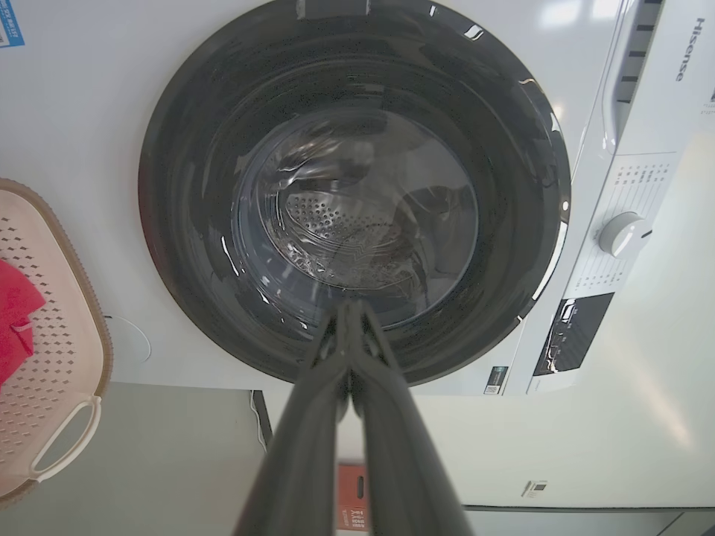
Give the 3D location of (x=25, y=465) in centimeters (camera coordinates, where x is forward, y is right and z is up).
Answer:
(37.3, -35.9, -21.5)

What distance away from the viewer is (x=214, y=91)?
0.342 meters

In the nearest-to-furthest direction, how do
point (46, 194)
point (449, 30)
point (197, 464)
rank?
point (449, 30) → point (46, 194) → point (197, 464)

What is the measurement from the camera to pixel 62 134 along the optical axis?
40.4cm

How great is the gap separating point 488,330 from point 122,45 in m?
0.528

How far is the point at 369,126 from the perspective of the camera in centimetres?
39.5

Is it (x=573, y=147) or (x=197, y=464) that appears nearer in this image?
(x=573, y=147)

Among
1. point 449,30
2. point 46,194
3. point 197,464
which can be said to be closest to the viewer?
point 449,30

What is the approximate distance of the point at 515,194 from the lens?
15.43 inches

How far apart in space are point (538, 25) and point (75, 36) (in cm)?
46.3

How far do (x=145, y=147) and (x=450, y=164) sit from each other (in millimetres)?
333

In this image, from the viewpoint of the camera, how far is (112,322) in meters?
0.557

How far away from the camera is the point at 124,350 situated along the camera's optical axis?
0.591m

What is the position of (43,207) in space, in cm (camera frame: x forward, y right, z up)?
(37.5, -34.1, 6.6)

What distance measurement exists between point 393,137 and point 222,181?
0.658ft

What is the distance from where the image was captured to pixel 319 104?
0.372 metres

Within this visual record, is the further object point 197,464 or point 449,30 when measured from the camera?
point 197,464

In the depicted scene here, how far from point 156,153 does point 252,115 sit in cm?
11.3

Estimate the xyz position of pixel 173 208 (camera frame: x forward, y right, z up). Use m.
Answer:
(0.413, -0.214, 0.069)

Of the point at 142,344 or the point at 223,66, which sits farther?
the point at 142,344

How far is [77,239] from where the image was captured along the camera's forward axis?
478mm

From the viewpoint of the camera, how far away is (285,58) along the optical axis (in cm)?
32.5

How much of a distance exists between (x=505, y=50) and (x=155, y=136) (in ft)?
1.163
